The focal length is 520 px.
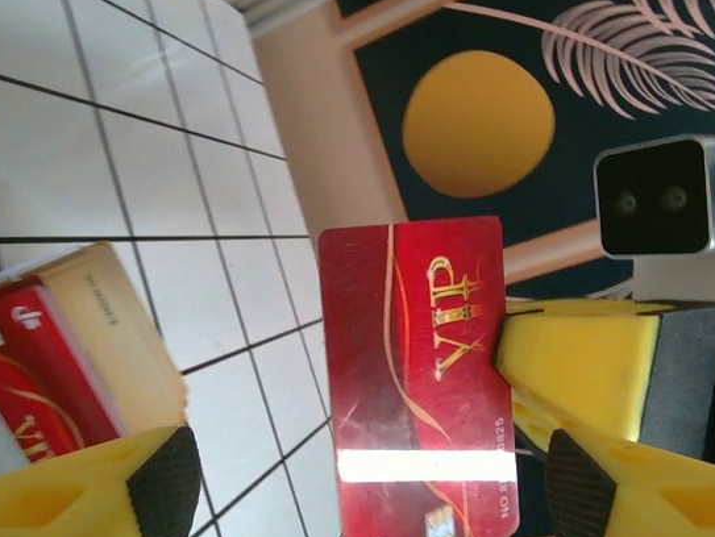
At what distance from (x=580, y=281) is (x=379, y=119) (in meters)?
0.32

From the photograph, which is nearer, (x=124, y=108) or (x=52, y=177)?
(x=52, y=177)

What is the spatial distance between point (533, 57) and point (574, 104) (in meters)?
0.07

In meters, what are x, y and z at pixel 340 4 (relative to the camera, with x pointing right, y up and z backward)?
(-0.022, 0.350, -0.683)

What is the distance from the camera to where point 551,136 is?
60.9cm

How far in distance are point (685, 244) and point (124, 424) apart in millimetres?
235

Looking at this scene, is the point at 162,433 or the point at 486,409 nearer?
the point at 162,433

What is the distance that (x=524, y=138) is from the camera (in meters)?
0.62

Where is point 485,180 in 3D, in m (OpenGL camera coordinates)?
(0.157, 0.107, -0.635)

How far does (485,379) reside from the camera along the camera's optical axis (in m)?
0.13

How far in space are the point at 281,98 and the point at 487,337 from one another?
0.62m

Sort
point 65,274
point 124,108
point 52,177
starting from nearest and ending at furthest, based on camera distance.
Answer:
point 65,274, point 52,177, point 124,108

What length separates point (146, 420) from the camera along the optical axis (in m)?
0.23

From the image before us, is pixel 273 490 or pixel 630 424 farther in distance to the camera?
pixel 273 490

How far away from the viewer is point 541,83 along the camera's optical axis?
0.61 meters

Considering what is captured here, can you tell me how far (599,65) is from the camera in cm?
58.9

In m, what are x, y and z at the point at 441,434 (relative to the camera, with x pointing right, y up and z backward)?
(0.021, -0.041, -0.128)

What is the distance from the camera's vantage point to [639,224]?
0.639ft

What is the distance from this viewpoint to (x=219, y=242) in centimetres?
46.0

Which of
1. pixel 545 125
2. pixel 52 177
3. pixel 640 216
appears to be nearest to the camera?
pixel 640 216

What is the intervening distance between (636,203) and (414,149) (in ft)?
1.58

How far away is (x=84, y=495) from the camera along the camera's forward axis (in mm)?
69

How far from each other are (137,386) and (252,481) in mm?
202
